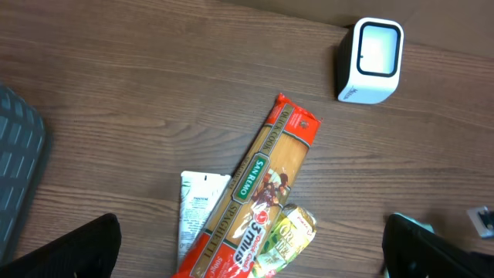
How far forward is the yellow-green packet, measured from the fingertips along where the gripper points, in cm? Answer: around 17.8 cm
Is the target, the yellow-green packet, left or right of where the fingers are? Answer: right
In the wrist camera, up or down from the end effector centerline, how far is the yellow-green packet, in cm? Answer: down 19.5 cm
